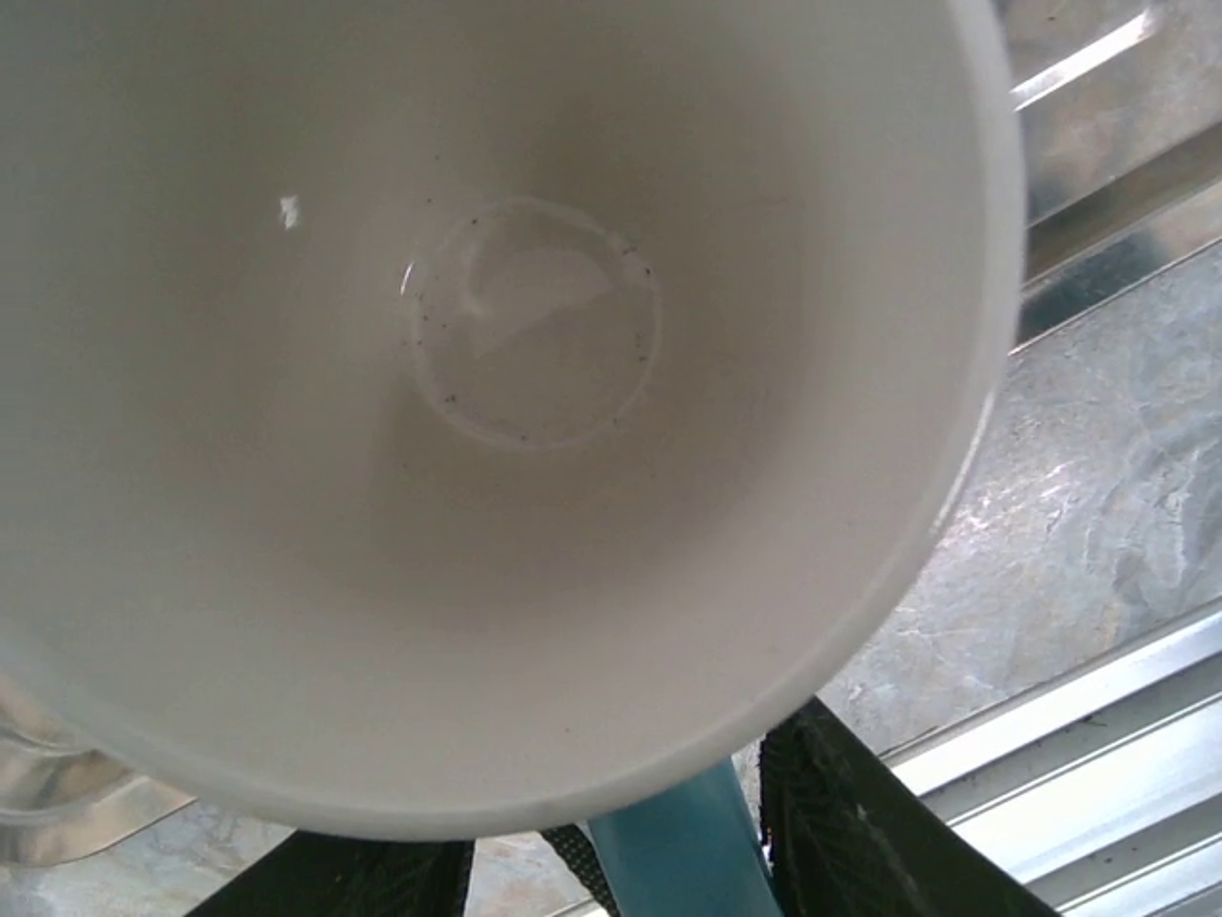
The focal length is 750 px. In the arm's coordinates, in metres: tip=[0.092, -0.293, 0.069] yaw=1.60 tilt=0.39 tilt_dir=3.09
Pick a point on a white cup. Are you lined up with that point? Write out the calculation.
White cup: at (535, 383)
Where the gripper would land: (608, 591)
Error right in the picture ≈ -0.014 m
Error up in the picture ≈ 0.043 m
Picture right, in the arm's axes = (cos(yaw), sin(yaw)) = (cos(1.60), sin(1.60)) = (-0.029, 1.000)
Picture up, in the arm's axes = (-sin(yaw), cos(yaw)) = (-1.000, -0.029)
Move = error right × picture right + error up × picture up = -0.014 × (-0.029, 1.000) + 0.043 × (-1.000, -0.029) = (-0.043, -0.015) m
Target = tip + move = (0.092, -0.293) + (-0.043, -0.015) = (0.049, -0.308) m
Length of the move = √((-0.043)² + (-0.015)²) = 0.046 m
Lined up (within 0.02 m)? 0.046 ≥ 0.02, so no
